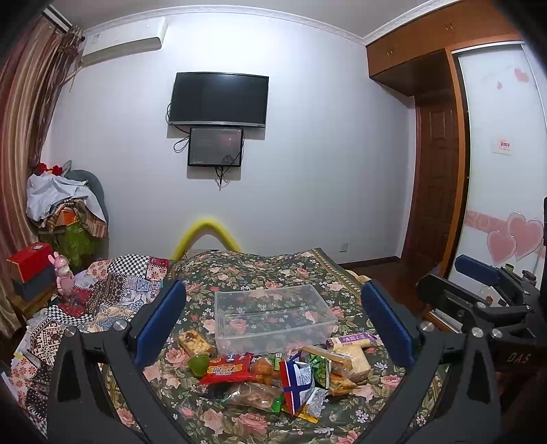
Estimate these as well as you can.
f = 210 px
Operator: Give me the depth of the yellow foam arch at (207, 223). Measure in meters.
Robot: About 1.573m
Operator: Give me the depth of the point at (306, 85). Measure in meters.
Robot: About 1.529m
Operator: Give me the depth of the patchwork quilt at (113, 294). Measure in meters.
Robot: About 0.738m
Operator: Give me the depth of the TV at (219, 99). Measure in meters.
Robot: About 1.329m
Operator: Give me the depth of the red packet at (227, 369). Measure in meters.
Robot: About 0.292m
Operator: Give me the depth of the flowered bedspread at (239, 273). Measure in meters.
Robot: About 0.698m
